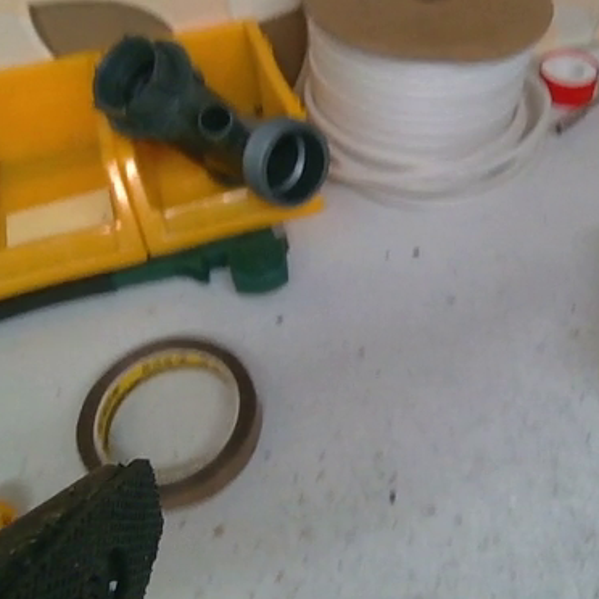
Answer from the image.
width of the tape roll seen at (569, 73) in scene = 0.047m
